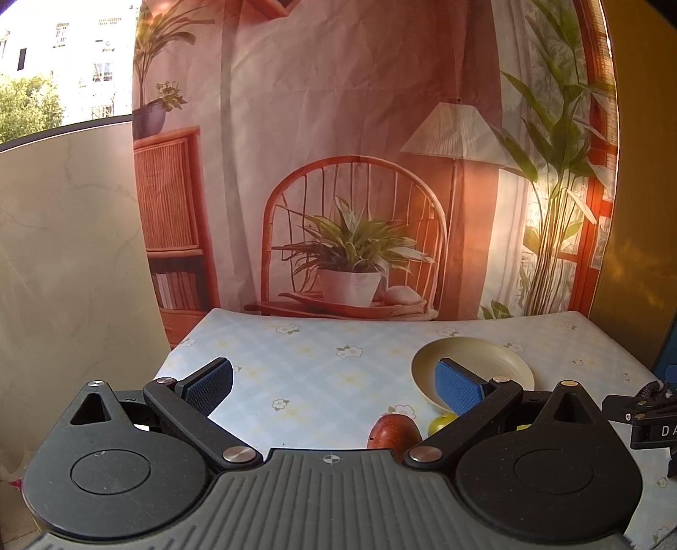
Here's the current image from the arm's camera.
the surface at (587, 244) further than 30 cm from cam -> Yes
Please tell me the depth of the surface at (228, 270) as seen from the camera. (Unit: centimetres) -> 75.3 cm
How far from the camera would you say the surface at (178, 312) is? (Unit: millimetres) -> 824 mm
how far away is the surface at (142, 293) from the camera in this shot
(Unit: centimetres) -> 94.2 cm
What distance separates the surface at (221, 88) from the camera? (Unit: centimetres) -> 57.0 cm
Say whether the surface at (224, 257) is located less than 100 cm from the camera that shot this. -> Yes
